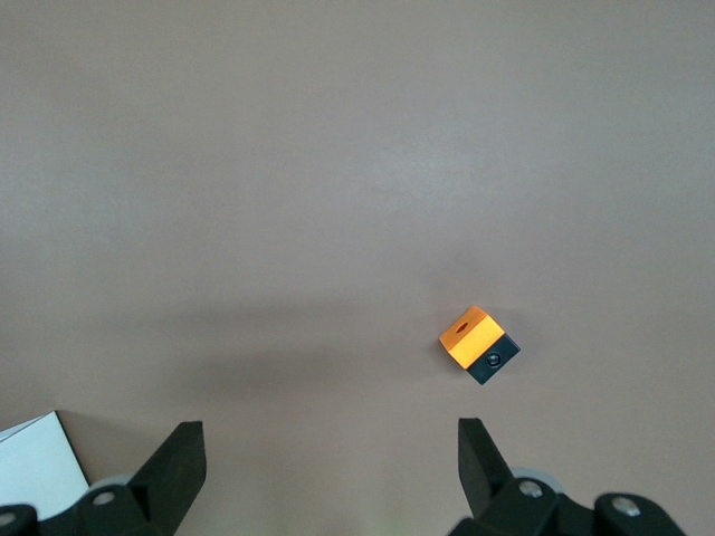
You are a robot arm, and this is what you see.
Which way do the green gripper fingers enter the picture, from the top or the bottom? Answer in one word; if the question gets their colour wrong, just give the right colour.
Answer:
Black
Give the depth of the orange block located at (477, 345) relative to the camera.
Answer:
22.0 in
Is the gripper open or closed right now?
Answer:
The gripper is open, with its fingers spread wide apart.
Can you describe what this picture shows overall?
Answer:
A small two-tone object rests on a plain, smooth greyish surface. Two black gripper fingers with metal screws reach in from the bottom edge, and part of a white object shows at the lower left.
